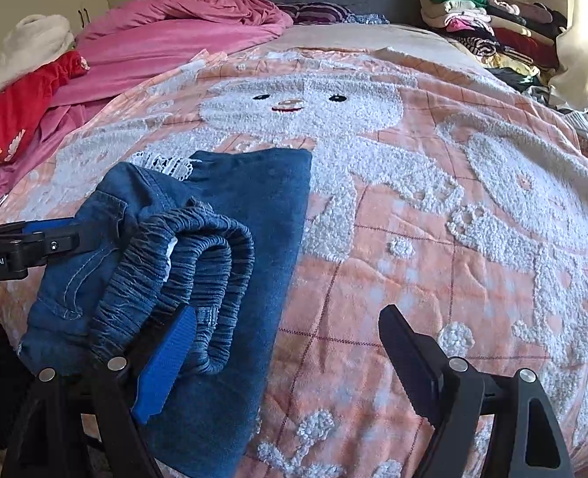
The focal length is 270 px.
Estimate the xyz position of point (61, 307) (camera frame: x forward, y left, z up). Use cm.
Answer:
(11.9, 14.4, -4.3)

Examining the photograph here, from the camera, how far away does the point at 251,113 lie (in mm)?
316

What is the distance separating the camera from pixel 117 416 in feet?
0.151

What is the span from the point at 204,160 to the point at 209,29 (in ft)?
2.486

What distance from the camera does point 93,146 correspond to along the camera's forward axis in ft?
1.152

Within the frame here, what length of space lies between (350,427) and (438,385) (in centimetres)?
7.5

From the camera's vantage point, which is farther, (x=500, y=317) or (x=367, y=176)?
(x=367, y=176)

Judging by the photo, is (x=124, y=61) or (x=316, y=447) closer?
(x=316, y=447)

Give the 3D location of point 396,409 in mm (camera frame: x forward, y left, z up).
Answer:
(114, -54, -89)

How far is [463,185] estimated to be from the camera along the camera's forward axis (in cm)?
20.1

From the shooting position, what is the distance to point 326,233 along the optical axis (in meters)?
0.182

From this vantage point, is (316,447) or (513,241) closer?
(316,447)

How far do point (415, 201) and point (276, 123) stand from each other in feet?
0.621

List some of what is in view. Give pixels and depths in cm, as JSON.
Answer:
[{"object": "gathered elastic waistband", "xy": [183, 264], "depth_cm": 12.6}, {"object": "crumpled pink blanket", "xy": [183, 29], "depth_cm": 59.4}]

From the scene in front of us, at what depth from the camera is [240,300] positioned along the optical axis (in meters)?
0.147

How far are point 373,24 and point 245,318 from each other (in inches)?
72.45

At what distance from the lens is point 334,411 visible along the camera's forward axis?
11.9cm

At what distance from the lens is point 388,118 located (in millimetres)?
298
